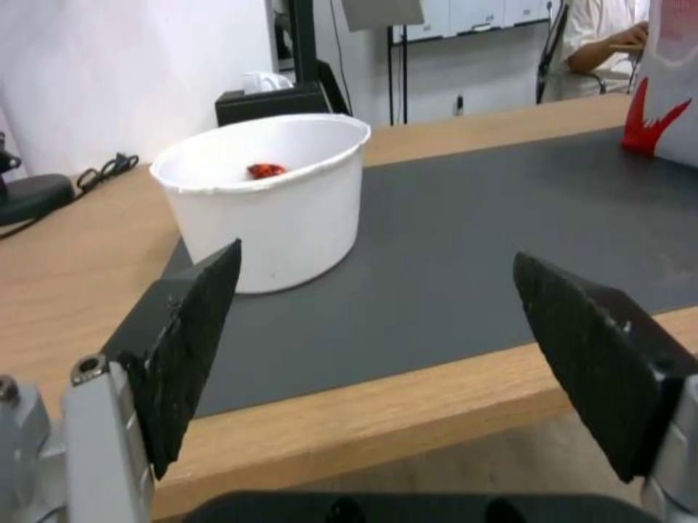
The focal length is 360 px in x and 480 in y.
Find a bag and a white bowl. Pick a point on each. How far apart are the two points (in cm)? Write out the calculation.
Bag: at (662, 115), depth: about 48.9 cm
White bowl: at (294, 220), depth: about 30.9 cm
Gap across the image: about 50.0 cm
Depth gap = 48.9 - 30.9 = 18.0 cm
Straight-line distance = sqrt(gap across the image^2 + depth gap^2) = sqrt(50.0^2 + 18.0^2) = 53.1 cm
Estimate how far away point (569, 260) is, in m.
0.35
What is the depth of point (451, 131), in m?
0.73
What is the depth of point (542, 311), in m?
0.11
